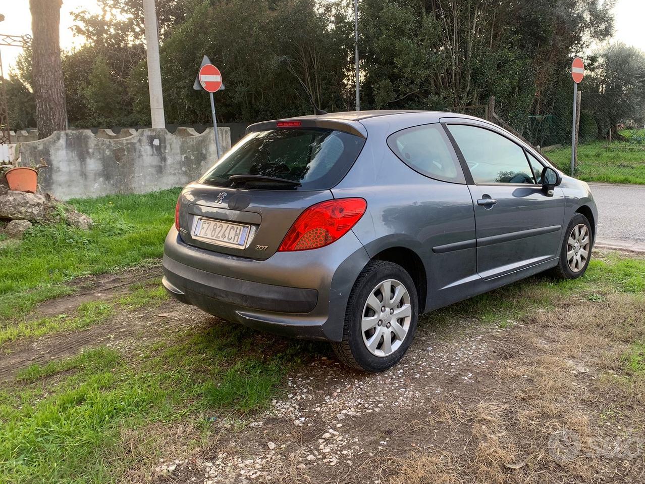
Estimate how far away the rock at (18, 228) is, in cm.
639.5
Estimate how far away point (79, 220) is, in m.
7.027
